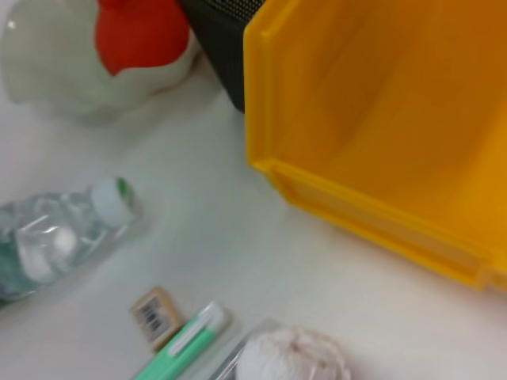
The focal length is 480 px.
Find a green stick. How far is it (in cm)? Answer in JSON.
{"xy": [186, 348], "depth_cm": 26.6}
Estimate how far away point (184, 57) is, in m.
0.38
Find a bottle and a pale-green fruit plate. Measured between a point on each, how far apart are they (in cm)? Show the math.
Bottle: at (47, 238), depth ≈ 30.8 cm
Pale-green fruit plate: at (47, 59), depth ≈ 43.1 cm
Difference across the image ≈ 15.7 cm
Depth difference = 43.1 - 30.8 = 12.3 cm
Distance = √(difference across the image² + depth difference²) = √(15.7² + 12.3²) = 19.9 cm
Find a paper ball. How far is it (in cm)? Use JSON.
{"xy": [293, 357], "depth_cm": 21.7}
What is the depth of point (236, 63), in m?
0.29
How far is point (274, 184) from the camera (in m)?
0.26
